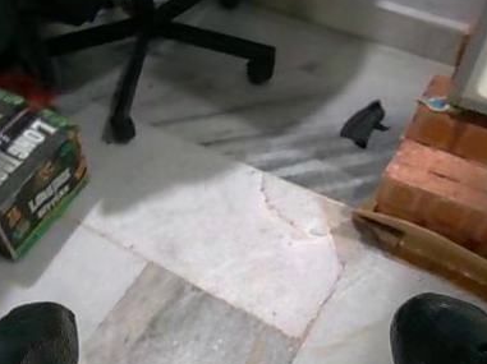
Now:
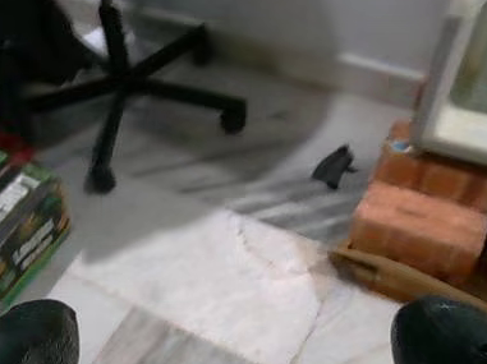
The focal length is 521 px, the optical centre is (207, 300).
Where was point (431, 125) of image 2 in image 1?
[473, 82]
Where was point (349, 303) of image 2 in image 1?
[371, 268]
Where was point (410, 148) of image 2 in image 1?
[448, 107]
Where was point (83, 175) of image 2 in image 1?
[102, 123]
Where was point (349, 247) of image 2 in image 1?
[374, 209]
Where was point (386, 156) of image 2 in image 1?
[421, 114]
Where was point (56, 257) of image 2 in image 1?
[73, 207]
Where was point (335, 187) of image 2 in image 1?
[363, 145]
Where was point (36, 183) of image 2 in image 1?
[52, 130]
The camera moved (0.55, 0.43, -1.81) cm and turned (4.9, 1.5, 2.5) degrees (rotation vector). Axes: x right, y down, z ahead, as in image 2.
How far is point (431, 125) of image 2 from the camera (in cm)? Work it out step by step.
Match in image 1: (473, 82)
Lens distortion: small
With the camera's turn undone = (473, 82) rotated by (-4.9, -1.5, -2.5) degrees = (440, 125)
Parallax in x = 440 - 431 = 9 px, too small to triangulate
Estimated depth ≈ 79.1 cm
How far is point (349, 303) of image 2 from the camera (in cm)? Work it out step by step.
Match in image 1: (371, 268)
Lens distortion: small
With the camera's turn undone = (371, 268) rotated by (-4.9, -1.5, -2.5) degrees = (355, 306)
Parallax in x = 355 - 349 = 6 px, too small to triangulate
Estimated depth ≈ 91.3 cm
